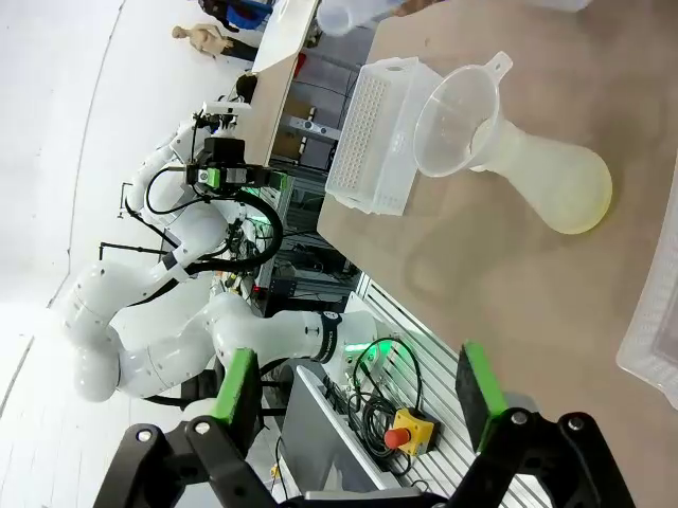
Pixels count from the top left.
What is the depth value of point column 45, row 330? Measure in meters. Close to 2.648 meters.
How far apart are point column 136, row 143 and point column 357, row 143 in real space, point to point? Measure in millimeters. It comes to 3155 millimeters.
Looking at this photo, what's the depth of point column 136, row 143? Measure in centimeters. It's about 313.8 centimeters away.
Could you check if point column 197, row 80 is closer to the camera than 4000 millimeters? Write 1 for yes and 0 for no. 1
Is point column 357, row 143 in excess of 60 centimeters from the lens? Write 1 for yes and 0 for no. 1
